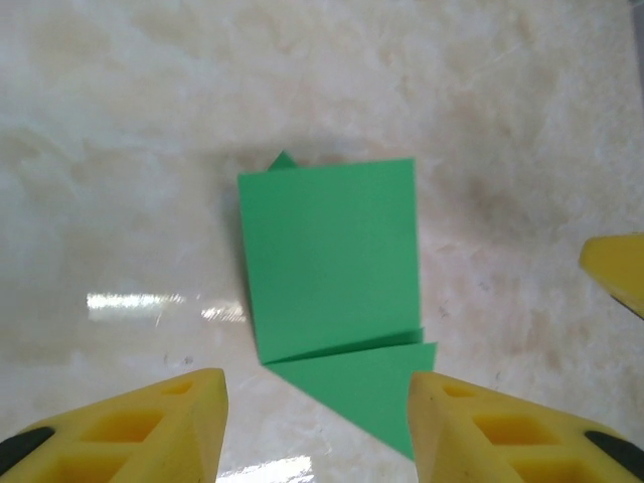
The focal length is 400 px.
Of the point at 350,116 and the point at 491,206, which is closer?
the point at 350,116

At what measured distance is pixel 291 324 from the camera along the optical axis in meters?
0.198

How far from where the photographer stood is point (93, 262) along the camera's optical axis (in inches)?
6.44

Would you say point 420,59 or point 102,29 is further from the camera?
point 420,59

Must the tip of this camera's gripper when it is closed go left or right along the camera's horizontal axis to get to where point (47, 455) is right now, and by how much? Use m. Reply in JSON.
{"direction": "left", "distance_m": 0.040}

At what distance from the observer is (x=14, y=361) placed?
14.6 centimetres

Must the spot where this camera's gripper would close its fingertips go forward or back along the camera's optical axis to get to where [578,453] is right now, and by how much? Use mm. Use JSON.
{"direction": "back", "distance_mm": 36}

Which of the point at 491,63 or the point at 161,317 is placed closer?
the point at 161,317

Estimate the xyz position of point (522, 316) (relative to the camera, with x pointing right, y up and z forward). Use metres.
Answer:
(0.177, -0.061, 0.335)

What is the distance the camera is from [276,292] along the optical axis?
0.193 metres

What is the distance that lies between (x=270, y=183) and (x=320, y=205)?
0.086 feet

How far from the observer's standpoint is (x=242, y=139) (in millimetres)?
208

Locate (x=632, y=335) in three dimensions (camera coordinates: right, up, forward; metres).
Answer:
(0.372, -0.106, 0.460)

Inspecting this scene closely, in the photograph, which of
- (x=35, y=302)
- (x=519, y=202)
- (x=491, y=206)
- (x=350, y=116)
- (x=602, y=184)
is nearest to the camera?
(x=35, y=302)

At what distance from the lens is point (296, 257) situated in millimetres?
192

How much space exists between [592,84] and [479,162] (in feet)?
0.977

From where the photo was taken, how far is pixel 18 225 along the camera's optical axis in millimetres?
151

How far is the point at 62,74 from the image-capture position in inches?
6.51

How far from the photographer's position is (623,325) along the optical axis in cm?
44.9

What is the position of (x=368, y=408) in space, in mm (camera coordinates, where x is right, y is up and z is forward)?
(30, -92, 222)

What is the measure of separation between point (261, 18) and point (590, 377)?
1.423 feet

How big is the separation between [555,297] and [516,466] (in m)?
0.372

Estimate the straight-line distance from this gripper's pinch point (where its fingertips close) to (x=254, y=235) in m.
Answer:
0.103

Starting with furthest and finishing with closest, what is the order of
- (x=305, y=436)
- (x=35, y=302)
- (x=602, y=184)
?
(x=602, y=184)
(x=305, y=436)
(x=35, y=302)

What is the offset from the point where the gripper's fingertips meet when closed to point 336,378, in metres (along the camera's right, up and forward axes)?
(0.010, -0.038, 0.118)

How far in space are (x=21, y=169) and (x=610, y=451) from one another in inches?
7.68

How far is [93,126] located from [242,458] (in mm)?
166
